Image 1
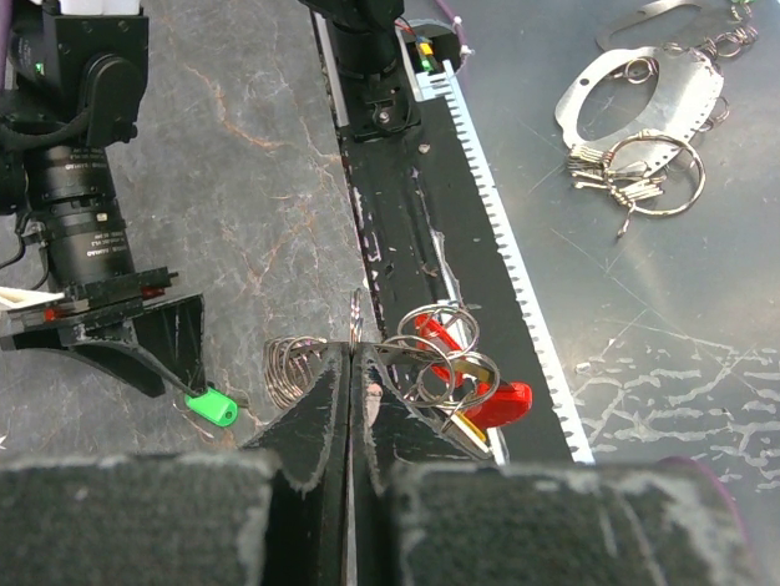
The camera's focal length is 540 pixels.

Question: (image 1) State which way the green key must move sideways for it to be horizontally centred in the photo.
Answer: Right.

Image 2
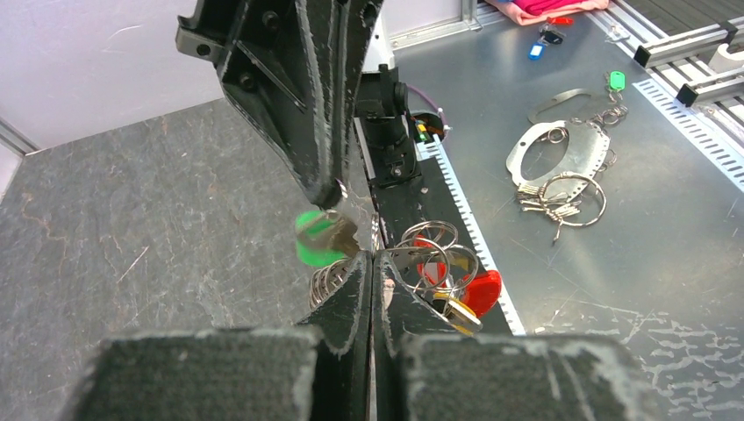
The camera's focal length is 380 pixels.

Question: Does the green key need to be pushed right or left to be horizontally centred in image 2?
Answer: Left.

